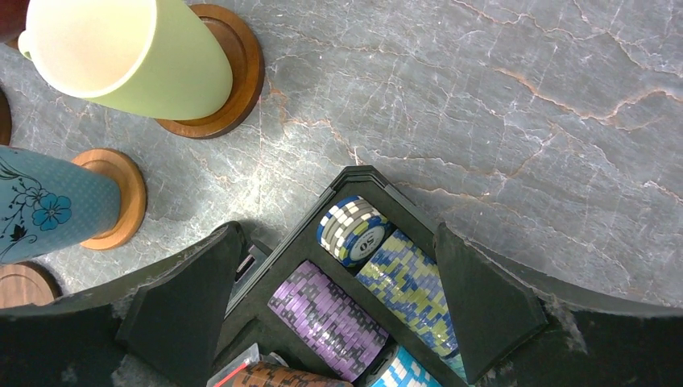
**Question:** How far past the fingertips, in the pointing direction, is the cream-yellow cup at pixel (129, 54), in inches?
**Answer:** 4.6 inches in the pointing direction.

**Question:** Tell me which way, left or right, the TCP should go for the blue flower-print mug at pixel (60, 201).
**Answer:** Going by the photo, left.

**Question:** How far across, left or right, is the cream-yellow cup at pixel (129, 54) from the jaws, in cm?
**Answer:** It's 12.6 centimeters left.

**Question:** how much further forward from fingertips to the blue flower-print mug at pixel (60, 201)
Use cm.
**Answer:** Roughly 6.3 centimeters ahead of the tips.

